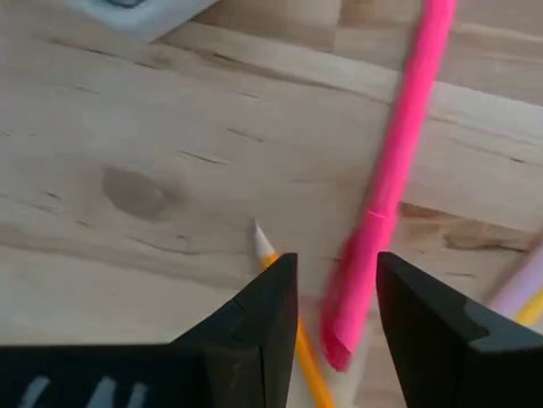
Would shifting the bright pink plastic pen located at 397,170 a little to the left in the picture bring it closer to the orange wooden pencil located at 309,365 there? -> yes
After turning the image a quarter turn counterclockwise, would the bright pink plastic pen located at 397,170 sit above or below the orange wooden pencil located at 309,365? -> above
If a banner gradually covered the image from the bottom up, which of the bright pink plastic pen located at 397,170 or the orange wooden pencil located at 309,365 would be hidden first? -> the orange wooden pencil
